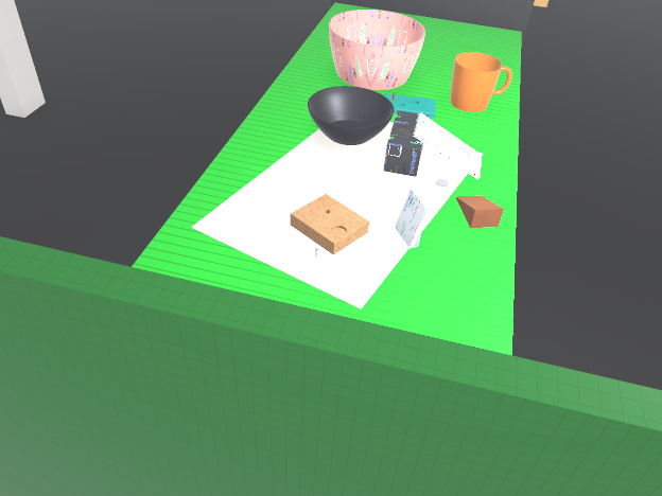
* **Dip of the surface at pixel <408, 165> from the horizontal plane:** 90°
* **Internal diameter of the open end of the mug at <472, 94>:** 9.4cm
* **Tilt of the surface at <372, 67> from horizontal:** 78°
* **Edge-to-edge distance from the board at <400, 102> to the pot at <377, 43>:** 3.2cm
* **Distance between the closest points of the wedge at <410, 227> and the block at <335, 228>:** 4.6cm
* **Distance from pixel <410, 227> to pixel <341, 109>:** 38.2cm
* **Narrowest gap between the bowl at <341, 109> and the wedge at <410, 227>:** 20.5cm
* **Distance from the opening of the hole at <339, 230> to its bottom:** 0.5cm
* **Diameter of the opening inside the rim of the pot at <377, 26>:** 20.5cm
